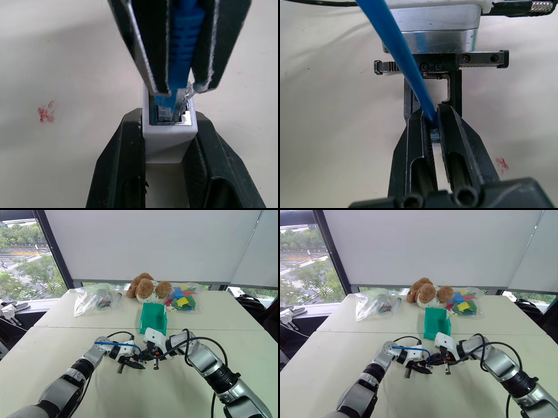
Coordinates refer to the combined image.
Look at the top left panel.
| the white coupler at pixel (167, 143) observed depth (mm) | 74 |
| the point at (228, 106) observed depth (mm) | 104 |
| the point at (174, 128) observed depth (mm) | 70 |
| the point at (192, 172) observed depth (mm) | 73 |
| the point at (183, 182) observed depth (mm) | 84 |
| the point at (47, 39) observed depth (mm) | 135 |
